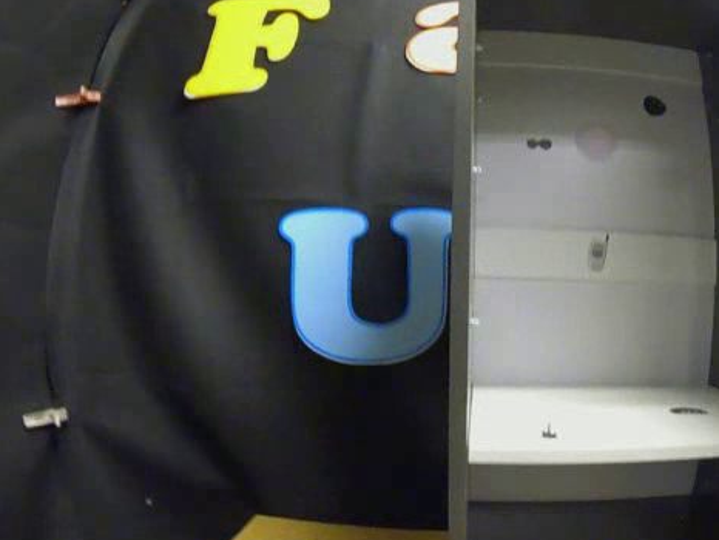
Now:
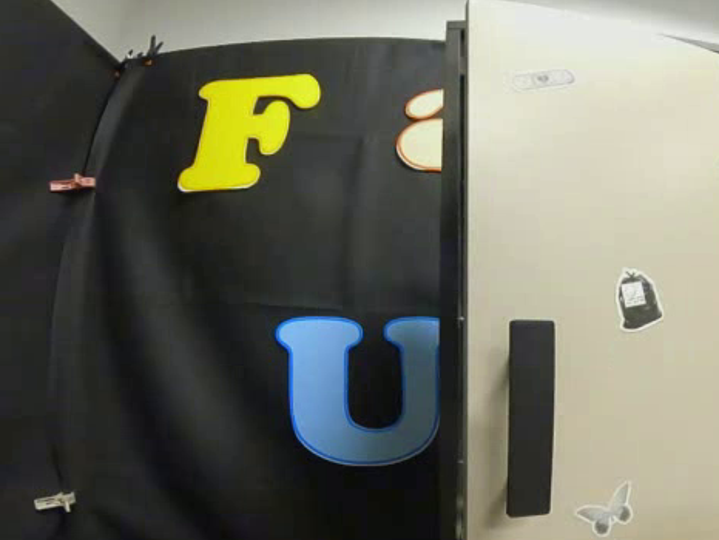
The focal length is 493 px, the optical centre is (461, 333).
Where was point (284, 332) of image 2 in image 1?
[288, 225]
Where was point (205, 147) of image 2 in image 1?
[213, 57]
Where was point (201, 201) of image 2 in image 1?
[206, 106]
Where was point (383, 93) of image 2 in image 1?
[392, 5]
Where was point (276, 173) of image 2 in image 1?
[284, 77]
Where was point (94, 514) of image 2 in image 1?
[86, 431]
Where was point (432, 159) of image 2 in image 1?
[442, 62]
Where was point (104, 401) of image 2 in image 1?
[101, 311]
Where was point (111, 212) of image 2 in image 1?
[115, 125]
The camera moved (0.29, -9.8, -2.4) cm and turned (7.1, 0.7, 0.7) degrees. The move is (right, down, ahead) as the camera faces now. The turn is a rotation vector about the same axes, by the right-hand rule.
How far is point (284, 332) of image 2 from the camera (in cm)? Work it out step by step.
Match in image 1: (288, 225)
Lens distortion: too large to triangulate
Depth by eye ≈ 83.4 cm
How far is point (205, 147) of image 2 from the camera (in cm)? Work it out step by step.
Match in image 1: (213, 57)
Lens distortion: too large to triangulate
Depth by eye ≈ 85.2 cm
